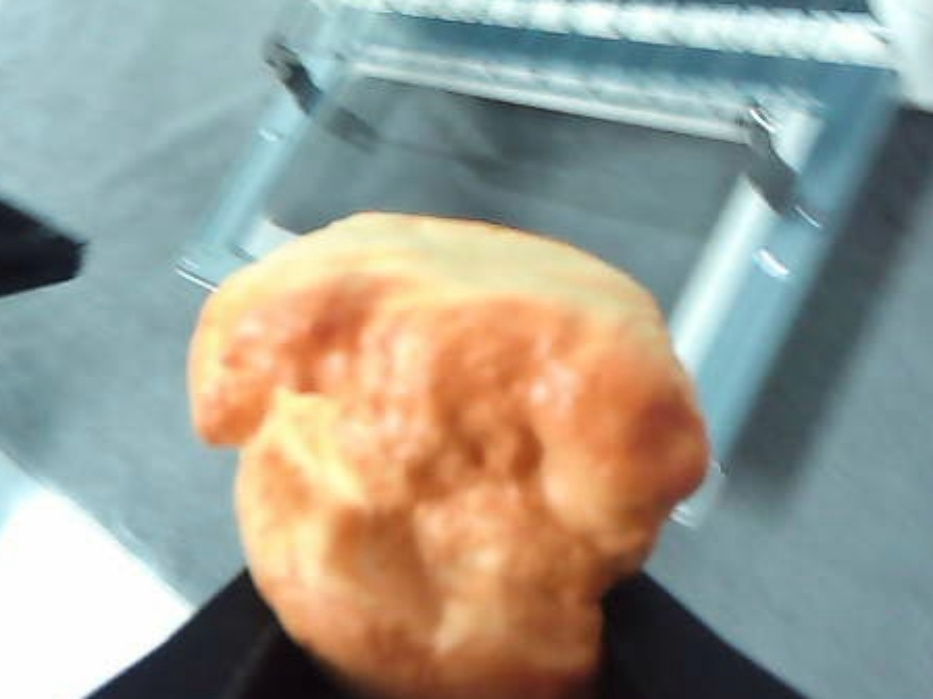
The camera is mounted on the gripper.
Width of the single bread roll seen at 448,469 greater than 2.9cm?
Yep.

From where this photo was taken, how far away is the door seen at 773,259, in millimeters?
316mm, roughly.

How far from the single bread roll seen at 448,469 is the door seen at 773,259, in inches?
About 10.4in apart.

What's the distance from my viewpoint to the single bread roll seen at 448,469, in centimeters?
The camera is 7.9cm from the single bread roll seen at 448,469.

